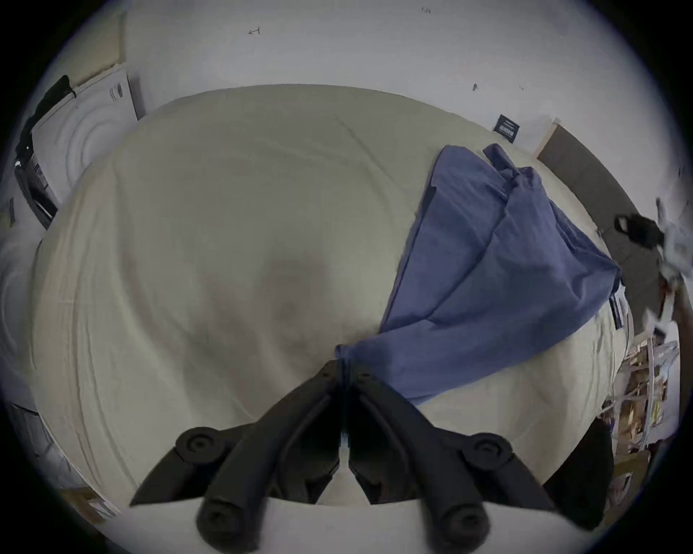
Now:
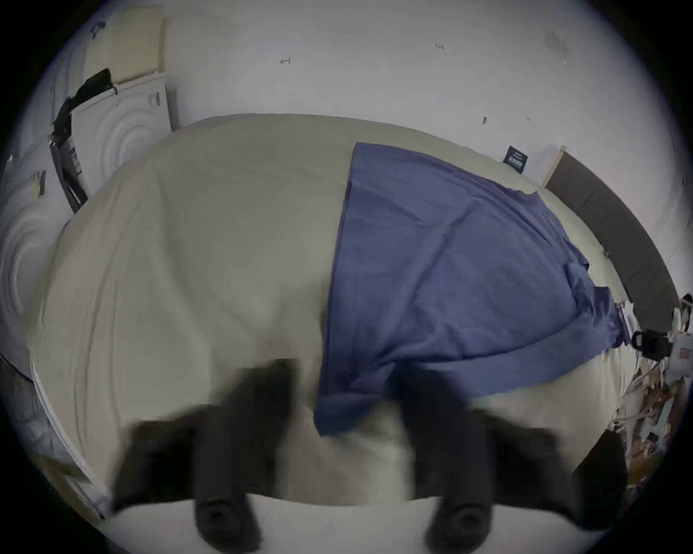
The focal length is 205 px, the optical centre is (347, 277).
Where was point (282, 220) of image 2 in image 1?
[236, 222]
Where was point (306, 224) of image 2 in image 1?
[261, 225]
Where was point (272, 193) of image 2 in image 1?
[228, 188]
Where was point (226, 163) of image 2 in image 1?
[185, 154]
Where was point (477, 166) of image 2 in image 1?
[465, 135]
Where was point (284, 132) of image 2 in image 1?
[251, 108]
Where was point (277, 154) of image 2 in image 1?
[239, 136]
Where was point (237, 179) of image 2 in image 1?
[193, 173]
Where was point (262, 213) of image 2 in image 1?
[216, 216]
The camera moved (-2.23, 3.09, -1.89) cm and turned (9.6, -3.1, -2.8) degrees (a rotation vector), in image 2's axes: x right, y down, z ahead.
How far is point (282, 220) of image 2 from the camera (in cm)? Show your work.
In image 1: (236, 222)
Lens distortion: too large to triangulate
Depth by eye ≈ 18.6 cm
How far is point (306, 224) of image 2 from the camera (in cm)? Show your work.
In image 1: (261, 225)
Lens distortion: small
Corrected for the turn = (261, 225) rotated by (-9.6, 3.1, 2.8) degrees = (278, 257)
Disparity in y = 257 − 224 = 33 px
Pixels from centre = 257 − 277 = -20 px
Depth = (focal length × move down − pixels from centre × move ahead) / disparity = (205 × 3.09 − (-20) × (-1.89)) / 33 = (633.45 − 37.8) / 33 = 595.65 / 33 = 18.1 cm
